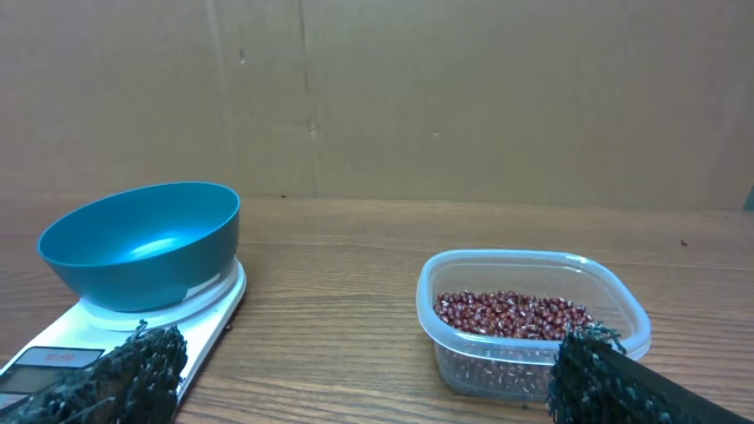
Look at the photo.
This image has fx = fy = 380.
Looking at the image, how far left or right of the fingertips is the sky-blue bowl at (145, 243) (inches)? Tell me briefly.
=> About 10.0 inches left.
What does the arm have to do, in the gripper's frame, to bring its fingertips to the container at (493, 366) (inches)? Tell me briefly.
=> 3.1 inches right, 5.1 inches down and 4.6 inches forward in the gripper frame.
From the wrist camera, does the white scale at (92, 329) show up left or right of the gripper? Tell me briefly.
=> Left.
please estimate depth for the white scale at (92, 329)
Report lengths in inches. Tell me briefly.
=> It's roughly 13.2 inches from the lens.
